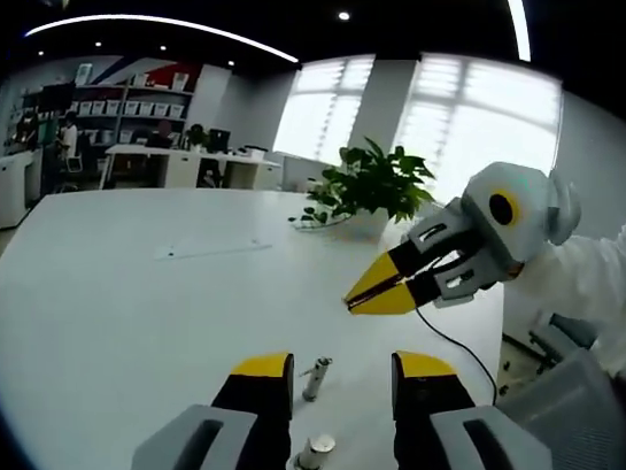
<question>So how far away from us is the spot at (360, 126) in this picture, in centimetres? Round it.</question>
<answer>278 centimetres</answer>
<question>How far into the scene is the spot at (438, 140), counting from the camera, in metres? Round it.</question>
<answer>2.17 metres</answer>
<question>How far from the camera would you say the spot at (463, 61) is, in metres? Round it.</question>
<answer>1.82 metres</answer>
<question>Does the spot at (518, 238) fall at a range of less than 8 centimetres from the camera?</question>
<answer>no</answer>
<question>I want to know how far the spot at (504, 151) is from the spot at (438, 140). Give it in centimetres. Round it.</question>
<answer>73 centimetres</answer>
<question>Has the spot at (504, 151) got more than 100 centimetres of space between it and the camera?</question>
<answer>yes</answer>
